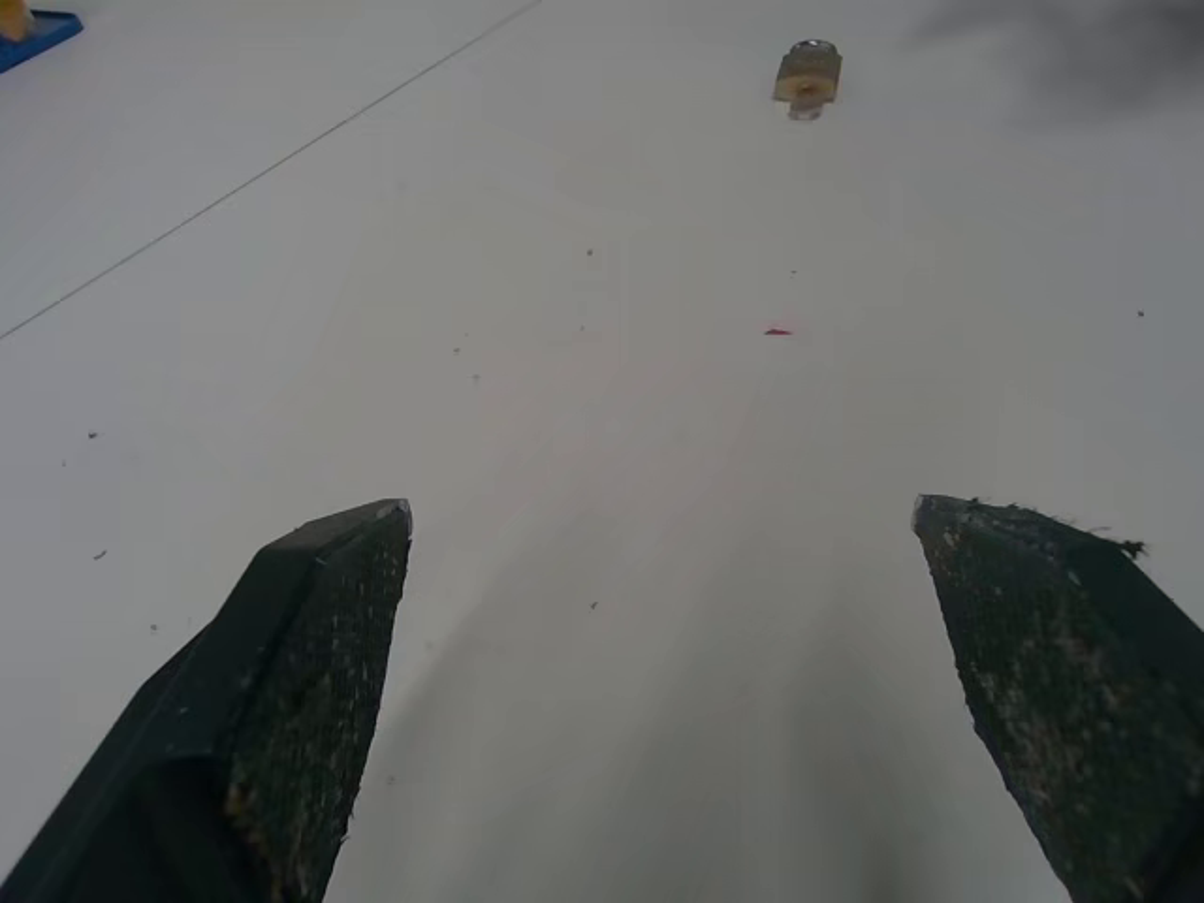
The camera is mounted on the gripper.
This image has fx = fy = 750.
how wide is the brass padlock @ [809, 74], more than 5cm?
no
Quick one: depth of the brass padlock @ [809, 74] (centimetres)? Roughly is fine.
28cm
